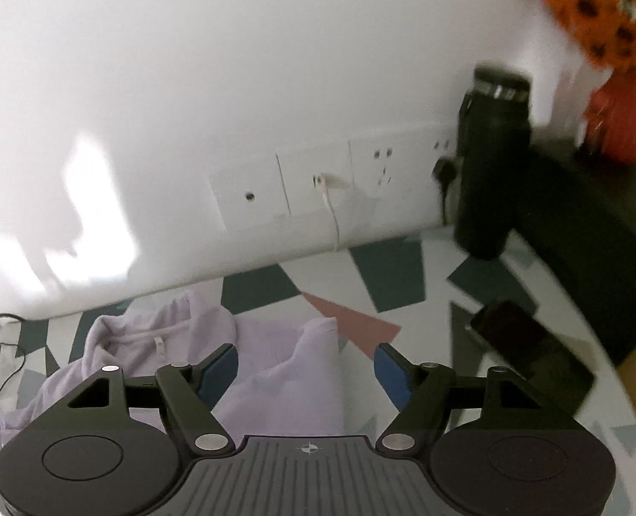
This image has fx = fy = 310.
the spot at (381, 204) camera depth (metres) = 0.416
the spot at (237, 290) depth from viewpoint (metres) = 0.410
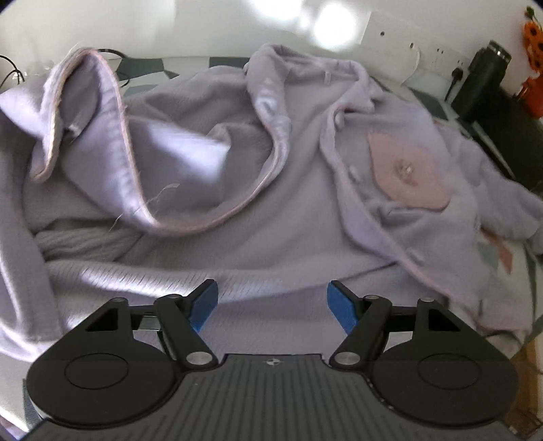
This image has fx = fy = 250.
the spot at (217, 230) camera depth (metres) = 0.205
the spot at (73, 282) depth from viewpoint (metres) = 0.140
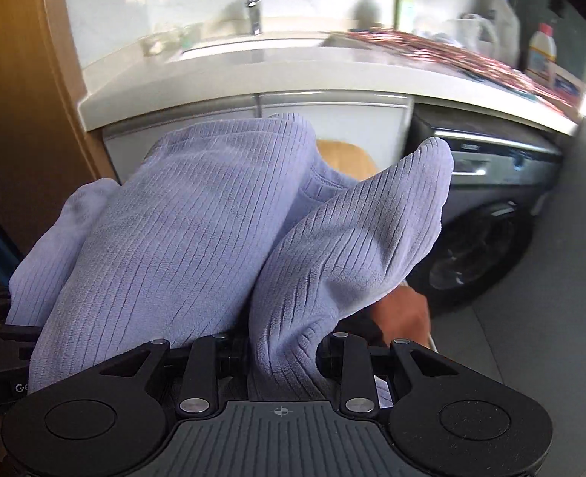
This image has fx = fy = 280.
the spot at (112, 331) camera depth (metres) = 0.075
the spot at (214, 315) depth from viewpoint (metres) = 0.095
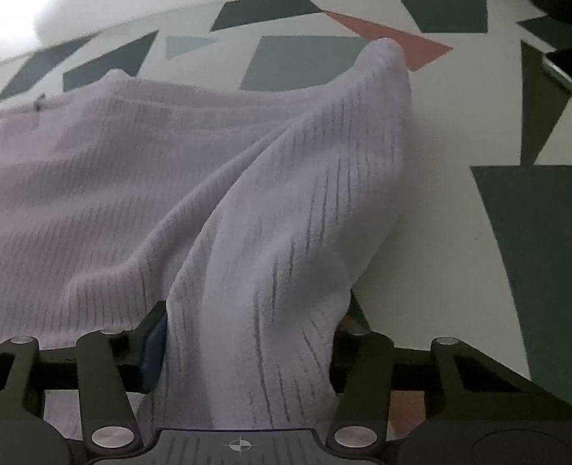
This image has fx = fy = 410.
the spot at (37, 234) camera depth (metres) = 0.160
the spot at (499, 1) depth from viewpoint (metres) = 0.331
